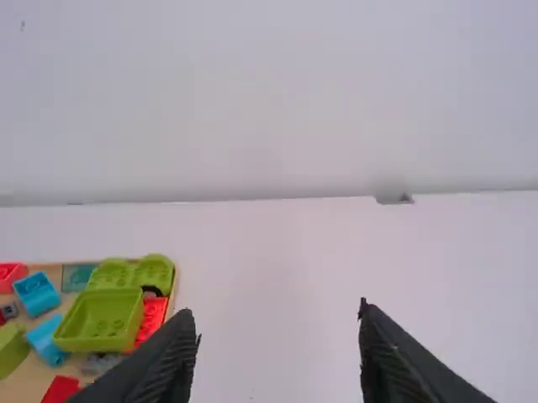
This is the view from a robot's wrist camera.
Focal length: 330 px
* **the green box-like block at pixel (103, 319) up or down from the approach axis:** Down
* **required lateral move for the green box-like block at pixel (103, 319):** Left
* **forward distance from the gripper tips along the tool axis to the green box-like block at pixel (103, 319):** 173 millimetres
